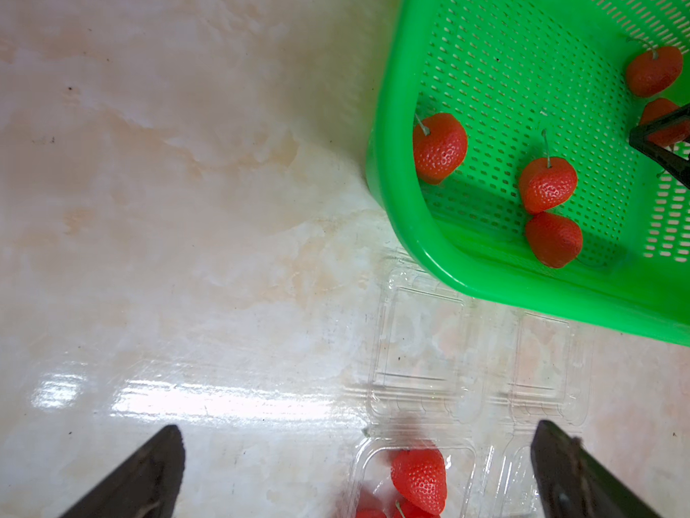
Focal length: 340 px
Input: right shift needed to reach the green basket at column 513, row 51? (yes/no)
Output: Yes
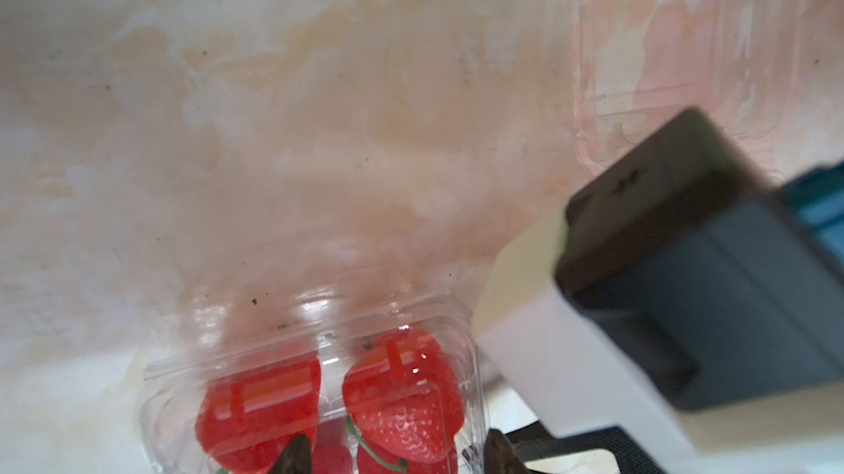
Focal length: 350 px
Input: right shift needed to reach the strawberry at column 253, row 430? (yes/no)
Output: No
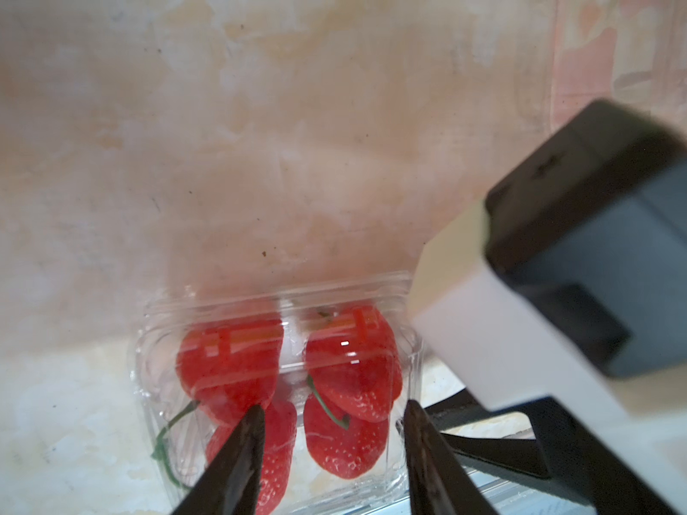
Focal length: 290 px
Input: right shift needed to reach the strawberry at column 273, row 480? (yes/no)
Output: No
